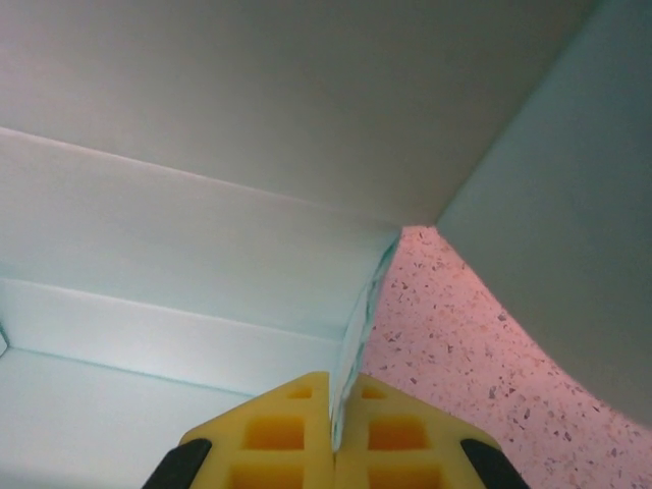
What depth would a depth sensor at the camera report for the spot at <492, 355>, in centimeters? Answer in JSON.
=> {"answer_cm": 18.2}
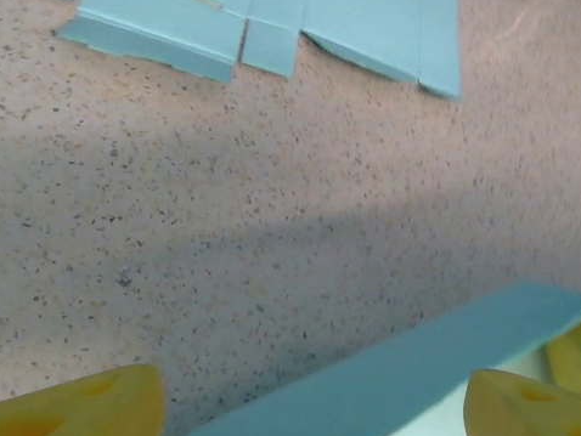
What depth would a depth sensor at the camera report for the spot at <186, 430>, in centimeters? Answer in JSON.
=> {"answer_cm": 22.7}
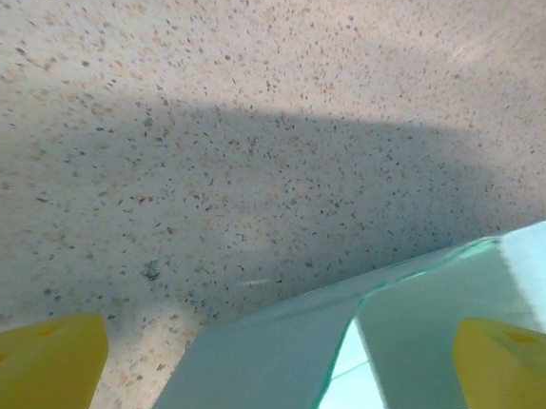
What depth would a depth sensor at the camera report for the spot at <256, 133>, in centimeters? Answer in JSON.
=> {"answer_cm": 20.6}
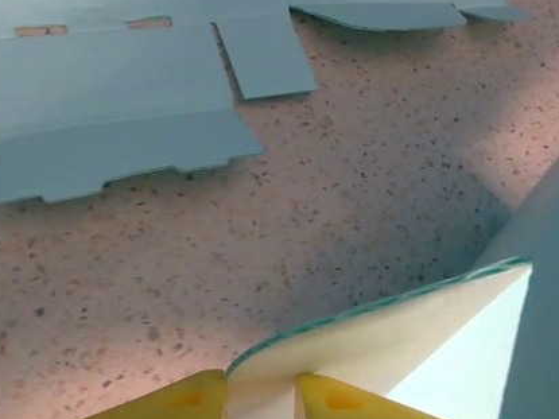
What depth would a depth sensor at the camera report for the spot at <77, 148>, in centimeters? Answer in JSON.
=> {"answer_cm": 19.3}
